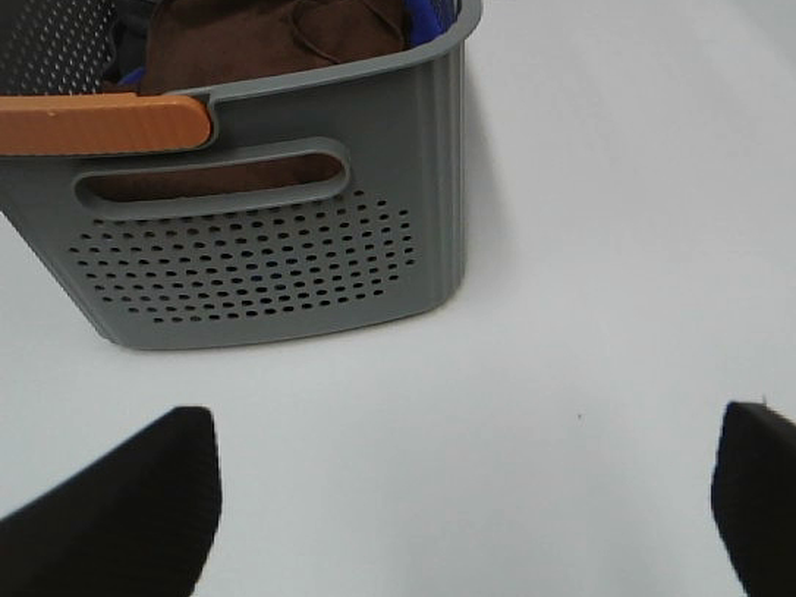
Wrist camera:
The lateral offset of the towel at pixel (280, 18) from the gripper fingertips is 0.121 meters to the left.
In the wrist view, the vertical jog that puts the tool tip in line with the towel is 0.054 meters up.
